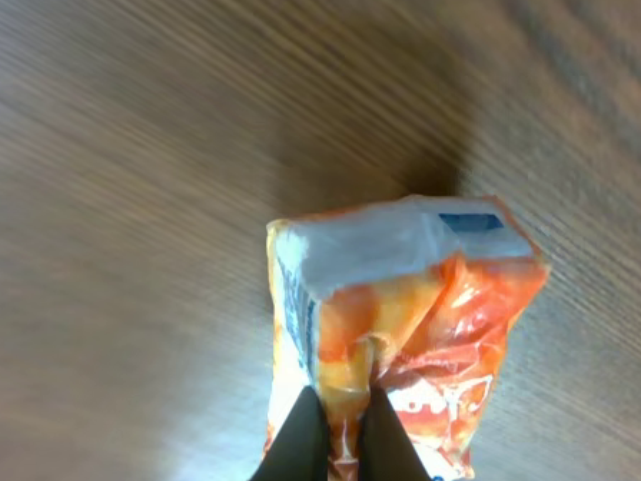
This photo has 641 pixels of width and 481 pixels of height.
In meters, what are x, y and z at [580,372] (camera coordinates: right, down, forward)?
(0.085, 0.043, 0.147)

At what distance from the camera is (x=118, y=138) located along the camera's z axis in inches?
4.18

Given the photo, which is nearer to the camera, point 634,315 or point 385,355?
point 385,355

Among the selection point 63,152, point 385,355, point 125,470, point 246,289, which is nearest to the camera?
point 385,355

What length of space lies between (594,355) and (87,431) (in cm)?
16.9

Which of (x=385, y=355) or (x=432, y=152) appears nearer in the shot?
(x=385, y=355)

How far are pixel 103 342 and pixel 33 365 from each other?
0.082 ft

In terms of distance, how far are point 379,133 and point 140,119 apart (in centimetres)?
5.3

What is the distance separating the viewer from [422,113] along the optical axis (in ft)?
0.338

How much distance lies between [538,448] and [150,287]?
0.147 metres

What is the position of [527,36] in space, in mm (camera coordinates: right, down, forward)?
(43, -43, 95)

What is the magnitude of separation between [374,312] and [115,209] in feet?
0.237

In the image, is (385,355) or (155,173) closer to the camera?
(385,355)

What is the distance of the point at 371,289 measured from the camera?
3.14 inches

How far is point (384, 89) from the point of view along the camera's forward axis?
0.101m

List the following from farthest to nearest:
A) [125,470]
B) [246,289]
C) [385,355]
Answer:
1. [125,470]
2. [246,289]
3. [385,355]

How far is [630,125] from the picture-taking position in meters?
0.105

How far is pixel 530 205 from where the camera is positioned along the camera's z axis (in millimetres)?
115

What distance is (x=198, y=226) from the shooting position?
0.118 m

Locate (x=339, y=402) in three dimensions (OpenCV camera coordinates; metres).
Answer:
(0.004, 0.029, 0.081)

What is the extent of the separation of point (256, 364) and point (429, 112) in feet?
0.293

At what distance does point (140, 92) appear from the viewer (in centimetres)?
10.1

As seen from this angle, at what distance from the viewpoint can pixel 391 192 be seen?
113 mm
